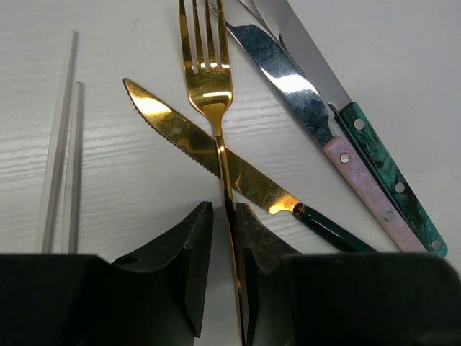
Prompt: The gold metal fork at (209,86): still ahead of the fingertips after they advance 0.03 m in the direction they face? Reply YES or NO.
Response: YES

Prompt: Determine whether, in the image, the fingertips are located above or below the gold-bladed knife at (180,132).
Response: below

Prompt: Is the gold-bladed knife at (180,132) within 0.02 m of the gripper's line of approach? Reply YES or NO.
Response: NO

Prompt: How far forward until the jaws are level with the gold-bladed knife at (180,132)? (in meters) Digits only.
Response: 0.026

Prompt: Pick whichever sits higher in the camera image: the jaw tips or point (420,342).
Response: the jaw tips

